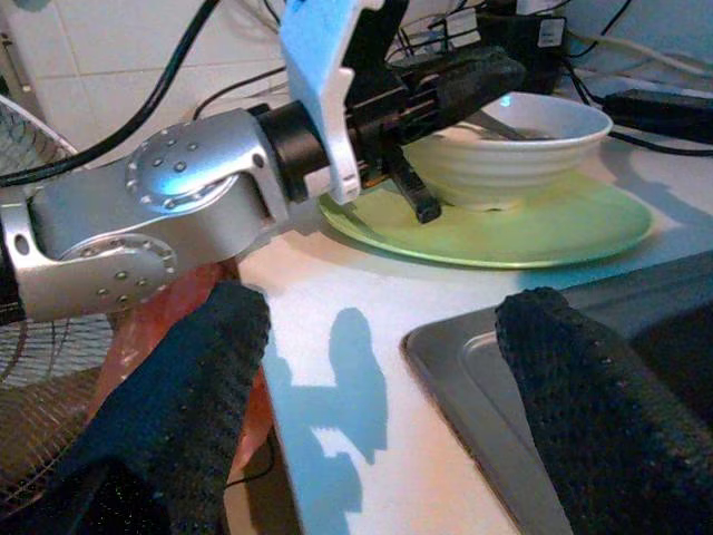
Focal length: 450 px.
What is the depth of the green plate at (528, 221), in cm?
30.6
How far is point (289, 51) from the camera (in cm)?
19.3
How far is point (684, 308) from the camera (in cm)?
23.9
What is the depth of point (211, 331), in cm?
7.8
